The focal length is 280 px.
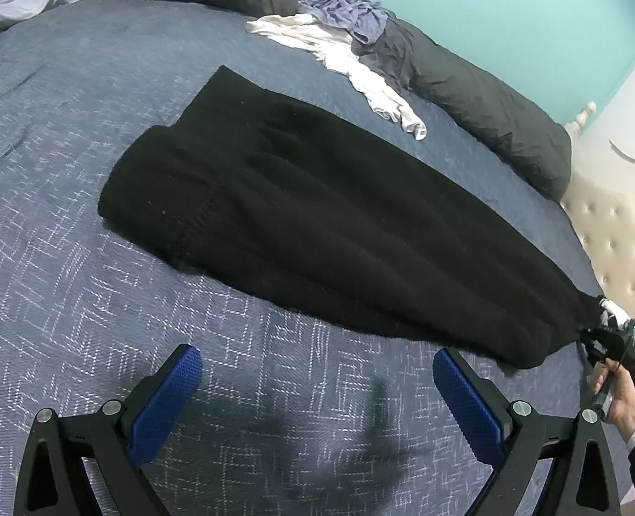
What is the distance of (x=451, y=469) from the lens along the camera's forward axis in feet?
0.470

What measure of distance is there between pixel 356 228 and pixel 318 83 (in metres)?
0.328

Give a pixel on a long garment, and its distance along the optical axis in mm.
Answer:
(315, 225), 144 mm

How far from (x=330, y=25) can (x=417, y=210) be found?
1.725 feet

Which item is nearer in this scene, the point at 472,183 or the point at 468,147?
the point at 472,183

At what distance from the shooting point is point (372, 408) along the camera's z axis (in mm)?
143

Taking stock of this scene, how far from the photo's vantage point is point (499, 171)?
0.681 metres

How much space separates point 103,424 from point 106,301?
7.0cm

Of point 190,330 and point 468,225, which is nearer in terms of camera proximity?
point 190,330

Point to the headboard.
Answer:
[613,235]

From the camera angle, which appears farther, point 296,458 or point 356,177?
point 356,177

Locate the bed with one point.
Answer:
[40,249]

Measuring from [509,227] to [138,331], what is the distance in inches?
16.02

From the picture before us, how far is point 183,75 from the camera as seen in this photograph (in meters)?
0.243

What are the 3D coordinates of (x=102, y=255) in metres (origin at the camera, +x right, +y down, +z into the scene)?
(-0.108, -0.002, 0.112)

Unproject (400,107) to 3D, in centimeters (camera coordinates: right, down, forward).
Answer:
(15.9, -28.9, 47.3)

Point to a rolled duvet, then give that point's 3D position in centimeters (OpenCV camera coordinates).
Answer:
[475,97], at (47.7, -48.8, 65.8)

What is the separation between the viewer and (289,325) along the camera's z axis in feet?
0.481

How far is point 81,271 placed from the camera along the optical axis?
0.336 ft

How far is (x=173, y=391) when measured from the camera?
80 mm

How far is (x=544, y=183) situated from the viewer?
793 millimetres
